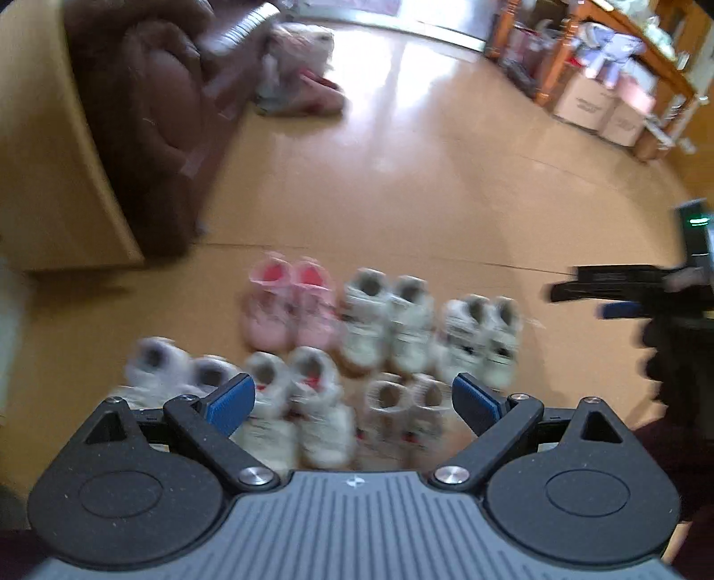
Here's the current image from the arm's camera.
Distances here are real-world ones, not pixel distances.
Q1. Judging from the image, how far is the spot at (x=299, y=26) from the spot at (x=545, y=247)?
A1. 1031 millimeters

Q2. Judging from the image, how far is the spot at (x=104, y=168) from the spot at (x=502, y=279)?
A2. 718 millimeters

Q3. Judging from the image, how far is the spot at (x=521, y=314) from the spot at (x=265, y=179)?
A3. 599 millimeters

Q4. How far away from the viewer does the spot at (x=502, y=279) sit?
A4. 632 millimeters

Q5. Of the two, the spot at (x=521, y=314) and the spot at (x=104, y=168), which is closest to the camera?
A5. the spot at (x=104, y=168)

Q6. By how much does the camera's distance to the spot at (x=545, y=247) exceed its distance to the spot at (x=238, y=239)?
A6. 132 millimeters

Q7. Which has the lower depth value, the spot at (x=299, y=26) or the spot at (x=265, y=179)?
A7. the spot at (x=265, y=179)

